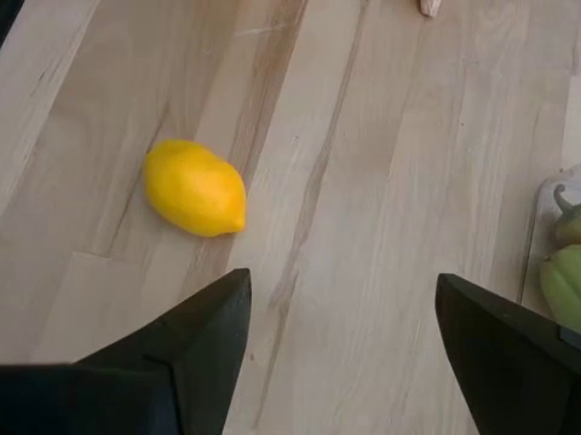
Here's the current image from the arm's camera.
The spot at pixel x=510, y=39 sits 32.7 cm from the camera.
The lemon seen at x=195, y=187 sits 22.3 cm from the camera.
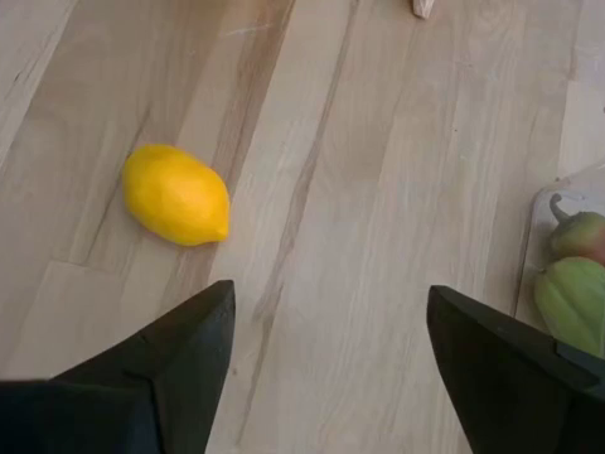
The lemon seen at x=177, y=196 sits 21.8 cm from the camera.
The spot at pixel x=334, y=370 sits 26.3 cm from the camera.
